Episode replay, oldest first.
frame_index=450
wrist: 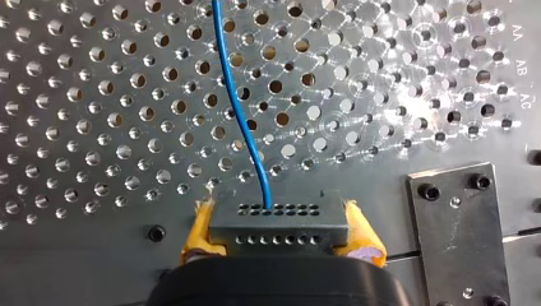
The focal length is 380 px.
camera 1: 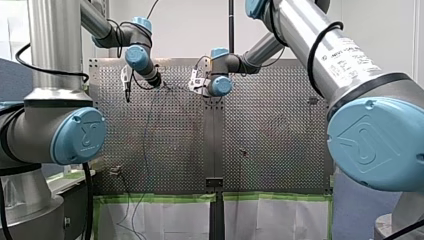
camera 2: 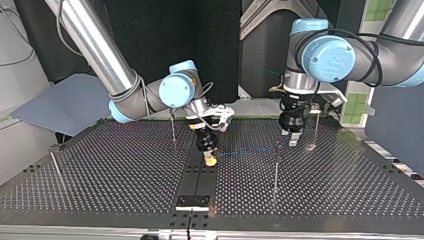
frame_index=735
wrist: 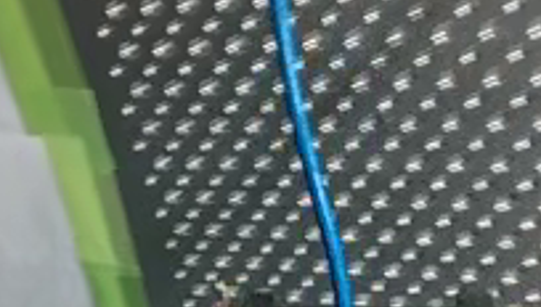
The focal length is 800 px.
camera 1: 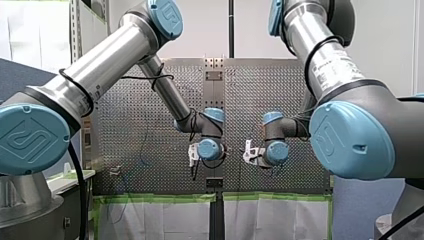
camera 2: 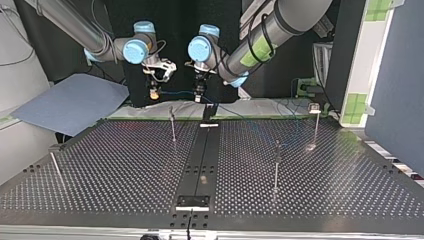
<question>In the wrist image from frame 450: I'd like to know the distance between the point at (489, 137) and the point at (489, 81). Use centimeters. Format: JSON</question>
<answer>{"answer_cm": 3.3}</answer>
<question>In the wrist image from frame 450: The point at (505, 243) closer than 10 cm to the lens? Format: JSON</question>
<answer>{"answer": false}</answer>
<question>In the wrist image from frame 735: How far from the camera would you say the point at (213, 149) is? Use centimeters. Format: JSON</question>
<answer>{"answer_cm": 41.4}</answer>
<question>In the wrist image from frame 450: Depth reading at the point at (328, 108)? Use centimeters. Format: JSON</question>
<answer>{"answer_cm": 23.2}</answer>
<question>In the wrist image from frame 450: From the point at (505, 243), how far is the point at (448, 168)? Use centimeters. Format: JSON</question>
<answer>{"answer_cm": 6.1}</answer>
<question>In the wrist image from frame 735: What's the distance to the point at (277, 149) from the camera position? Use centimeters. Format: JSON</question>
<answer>{"answer_cm": 39.8}</answer>
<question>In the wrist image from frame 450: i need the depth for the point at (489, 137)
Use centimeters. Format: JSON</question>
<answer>{"answer_cm": 23.2}</answer>
